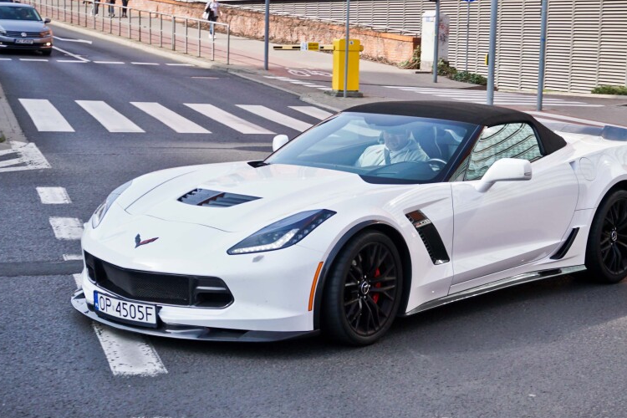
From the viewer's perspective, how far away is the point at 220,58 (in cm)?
3923

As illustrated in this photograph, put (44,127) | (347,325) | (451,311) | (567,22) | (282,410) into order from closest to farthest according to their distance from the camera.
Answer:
(282,410) < (347,325) < (451,311) < (44,127) < (567,22)

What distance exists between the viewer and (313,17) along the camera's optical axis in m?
56.7

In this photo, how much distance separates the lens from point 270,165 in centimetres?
741

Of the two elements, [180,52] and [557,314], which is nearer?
[557,314]

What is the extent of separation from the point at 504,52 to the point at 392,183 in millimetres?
36365

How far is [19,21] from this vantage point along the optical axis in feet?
117

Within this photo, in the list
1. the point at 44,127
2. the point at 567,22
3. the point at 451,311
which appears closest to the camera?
the point at 451,311

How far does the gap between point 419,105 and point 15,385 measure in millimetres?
3510

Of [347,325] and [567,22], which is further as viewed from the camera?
[567,22]

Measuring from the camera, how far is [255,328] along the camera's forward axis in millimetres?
5855

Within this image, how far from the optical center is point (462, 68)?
43.3 metres

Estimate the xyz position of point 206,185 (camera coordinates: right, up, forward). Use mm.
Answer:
(-640, 142, 6855)

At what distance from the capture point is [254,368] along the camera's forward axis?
578cm

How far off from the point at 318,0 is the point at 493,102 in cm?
3174

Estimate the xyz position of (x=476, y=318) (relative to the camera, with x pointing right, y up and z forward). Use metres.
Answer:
(0.99, -0.67, 6.92)

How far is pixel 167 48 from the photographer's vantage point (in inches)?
1667

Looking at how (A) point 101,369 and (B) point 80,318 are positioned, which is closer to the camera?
(A) point 101,369

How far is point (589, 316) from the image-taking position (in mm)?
7071

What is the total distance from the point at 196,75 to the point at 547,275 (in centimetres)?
2501

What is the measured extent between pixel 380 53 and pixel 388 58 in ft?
2.29

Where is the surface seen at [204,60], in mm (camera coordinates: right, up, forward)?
(-3507, 4778, 37106)

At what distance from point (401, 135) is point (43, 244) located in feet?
10.7
